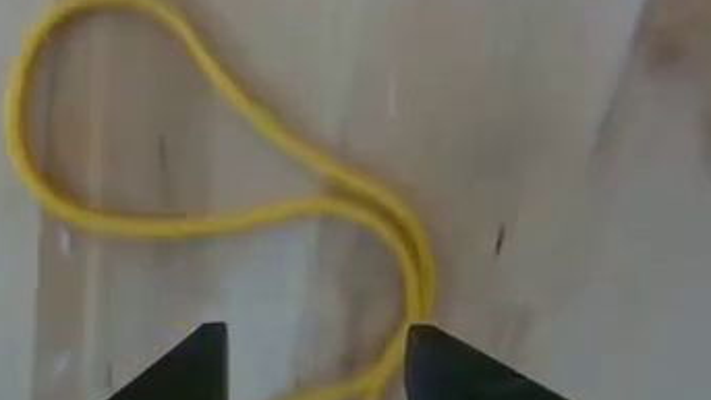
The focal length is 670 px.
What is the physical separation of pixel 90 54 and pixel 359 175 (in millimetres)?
47

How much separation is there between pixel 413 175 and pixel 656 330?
0.195 ft

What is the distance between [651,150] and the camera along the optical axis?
12.2 cm

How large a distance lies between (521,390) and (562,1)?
61 millimetres

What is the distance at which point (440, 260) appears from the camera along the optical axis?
121 millimetres

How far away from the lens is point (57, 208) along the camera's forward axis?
0.10 metres

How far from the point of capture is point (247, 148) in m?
0.11

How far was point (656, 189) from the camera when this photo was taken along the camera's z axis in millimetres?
125

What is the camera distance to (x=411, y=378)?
10.4cm

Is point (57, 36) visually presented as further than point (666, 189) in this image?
No

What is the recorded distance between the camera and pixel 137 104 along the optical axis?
0.333ft

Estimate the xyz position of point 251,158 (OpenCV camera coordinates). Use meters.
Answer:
(-0.017, -0.007, 0.108)

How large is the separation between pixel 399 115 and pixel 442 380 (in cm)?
4.3

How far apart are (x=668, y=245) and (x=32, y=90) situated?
0.11 meters

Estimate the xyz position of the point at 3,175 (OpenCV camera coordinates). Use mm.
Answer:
(-56, -4, 101)

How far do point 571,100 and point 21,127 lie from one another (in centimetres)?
8.8

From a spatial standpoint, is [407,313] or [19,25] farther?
[407,313]

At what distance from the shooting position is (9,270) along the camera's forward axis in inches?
4.17

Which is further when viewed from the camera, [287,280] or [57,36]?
[287,280]

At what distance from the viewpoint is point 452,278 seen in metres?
0.12

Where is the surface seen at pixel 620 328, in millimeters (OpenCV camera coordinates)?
(49, 25, 134)
